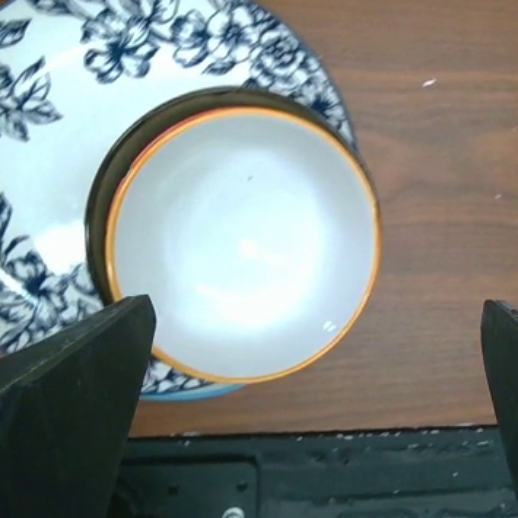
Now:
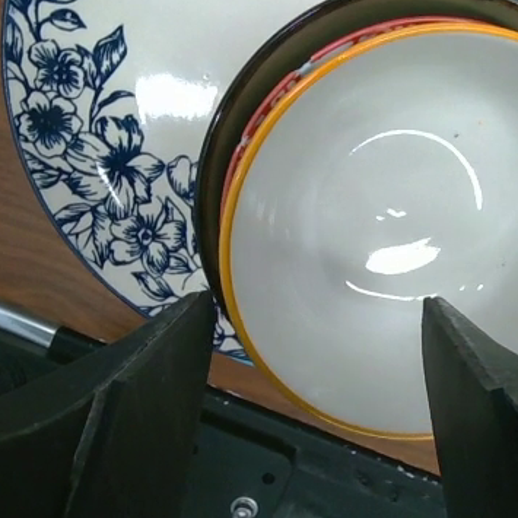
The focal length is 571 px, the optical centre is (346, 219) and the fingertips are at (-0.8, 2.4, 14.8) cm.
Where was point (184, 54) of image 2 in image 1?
[53, 195]
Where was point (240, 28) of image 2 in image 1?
[86, 164]
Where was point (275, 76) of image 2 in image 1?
[112, 187]
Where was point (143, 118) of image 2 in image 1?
[40, 251]
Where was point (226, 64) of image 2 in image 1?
[83, 192]
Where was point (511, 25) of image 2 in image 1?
[244, 103]
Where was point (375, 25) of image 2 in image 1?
[162, 133]
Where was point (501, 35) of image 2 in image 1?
[236, 113]
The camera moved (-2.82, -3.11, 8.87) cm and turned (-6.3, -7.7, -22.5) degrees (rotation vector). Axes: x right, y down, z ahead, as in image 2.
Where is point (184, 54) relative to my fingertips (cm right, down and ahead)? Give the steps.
In image 1: (53, 195)
Lens distortion: small, but there's too little parallax to triangulate reliably
Depth by eye: about 21.1 cm
Right of the camera = (x - centre x) * depth / focal length = (184 - 346) * 21.1 / 571 = -6.0 cm
Down from the camera = (y - centre y) * depth / focal length = (54 - 219) * 21.1 / 571 = -6.1 cm
Offset = (right, down, depth) - fingertips = (-6.0, -6.1, 21.1) - (-0.8, 2.4, 14.8) = (-5.2, -8.5, 6.3) cm
Between the fingers? no
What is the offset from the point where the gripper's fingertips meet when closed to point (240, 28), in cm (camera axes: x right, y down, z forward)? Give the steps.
In image 1: (86, 164)
Lens distortion: small
Without the rotation = (86, 164) rotated by (6.3, 7.7, 22.5) degrees = (218, 26)
Disparity in x = 218 - 240 = -22 px
Pixels from centre = 218 - 346 = -128 px
Depth = (focal length * move right - pixels from centre * move ahead) / disparity = (571 * (-2.82) - (-128) * 8.87) / (-22) = (-1610.22 - (-1135.36)) / (-22) = -474.86 / (-22) = 21.6 cm
Right of the camera = (x - centre x) * depth / focal length = (240 - 346) * 21.6 / 571 = -4.0 cm
Down from the camera = (y - centre y) * depth / focal length = (28 - 219) * 21.6 / 571 = -7.2 cm
Offset = (right, down, depth) - fingertips = (-4.0, -7.2, 21.6) - (-0.8, 2.4, 14.8) = (-3.2, -9.6, 6.8) cm
Between the fingers? no
